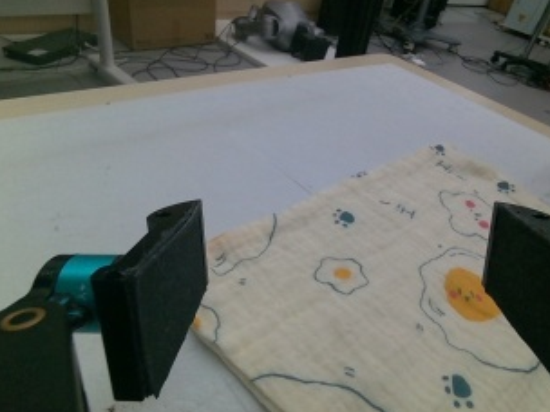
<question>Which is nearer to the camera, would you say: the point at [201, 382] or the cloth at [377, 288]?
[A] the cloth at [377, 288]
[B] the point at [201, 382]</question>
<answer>[B]</answer>
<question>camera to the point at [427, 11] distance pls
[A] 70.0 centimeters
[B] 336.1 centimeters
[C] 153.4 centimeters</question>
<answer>[B]</answer>
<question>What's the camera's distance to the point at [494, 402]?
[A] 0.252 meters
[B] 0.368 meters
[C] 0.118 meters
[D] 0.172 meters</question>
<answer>[D]</answer>
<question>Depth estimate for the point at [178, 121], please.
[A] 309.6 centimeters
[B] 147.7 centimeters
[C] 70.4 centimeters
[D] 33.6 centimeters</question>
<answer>[D]</answer>
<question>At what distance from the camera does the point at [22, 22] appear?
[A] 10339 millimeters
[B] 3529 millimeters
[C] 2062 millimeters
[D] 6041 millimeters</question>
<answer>[C]</answer>
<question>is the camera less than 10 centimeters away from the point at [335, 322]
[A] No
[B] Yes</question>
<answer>[A]</answer>
